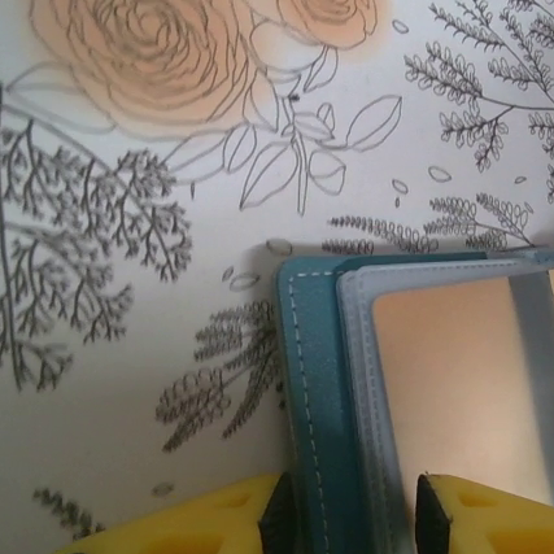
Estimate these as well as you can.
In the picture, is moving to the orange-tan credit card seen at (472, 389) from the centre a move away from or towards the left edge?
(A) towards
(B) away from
B
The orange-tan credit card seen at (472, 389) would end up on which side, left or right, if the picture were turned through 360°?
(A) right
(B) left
A
